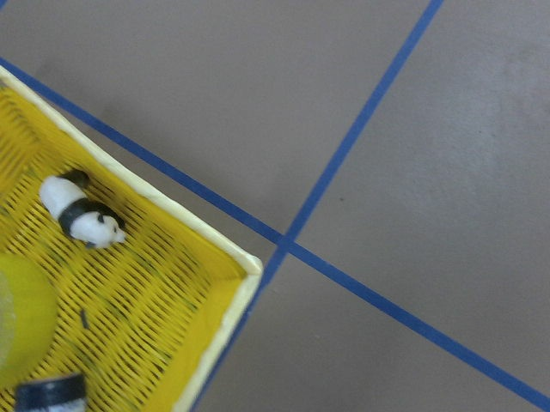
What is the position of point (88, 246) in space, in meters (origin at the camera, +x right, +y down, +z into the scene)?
(-0.149, 0.034, 0.316)

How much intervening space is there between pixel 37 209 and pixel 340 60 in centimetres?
31.0

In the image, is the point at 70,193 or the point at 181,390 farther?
the point at 70,193

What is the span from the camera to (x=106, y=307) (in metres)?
0.34

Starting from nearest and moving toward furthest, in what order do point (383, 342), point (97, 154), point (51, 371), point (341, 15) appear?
point (97, 154)
point (383, 342)
point (51, 371)
point (341, 15)

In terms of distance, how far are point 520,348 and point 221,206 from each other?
0.26m

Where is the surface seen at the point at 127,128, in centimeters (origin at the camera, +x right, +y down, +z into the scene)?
(-14.0, -7.2, 37.6)

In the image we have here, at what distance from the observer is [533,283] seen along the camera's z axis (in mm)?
307

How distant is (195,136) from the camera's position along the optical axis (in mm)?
366

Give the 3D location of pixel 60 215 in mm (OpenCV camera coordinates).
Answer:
(-168, 8, 310)

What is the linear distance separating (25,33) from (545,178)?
0.51m

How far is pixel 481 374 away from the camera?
298 mm

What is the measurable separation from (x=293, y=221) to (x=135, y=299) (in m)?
0.15

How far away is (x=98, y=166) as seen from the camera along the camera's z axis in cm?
30.5

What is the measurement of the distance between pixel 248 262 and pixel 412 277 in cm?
14.3

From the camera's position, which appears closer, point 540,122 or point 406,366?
point 406,366

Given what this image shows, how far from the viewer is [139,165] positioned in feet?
1.20

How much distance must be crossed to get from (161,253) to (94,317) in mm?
79

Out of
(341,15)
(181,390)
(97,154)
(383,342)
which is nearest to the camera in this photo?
(181,390)

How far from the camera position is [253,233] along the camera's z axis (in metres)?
0.34

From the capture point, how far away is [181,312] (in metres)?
0.32

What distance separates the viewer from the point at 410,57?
1.168 feet

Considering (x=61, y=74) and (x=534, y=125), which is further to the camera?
(x=61, y=74)
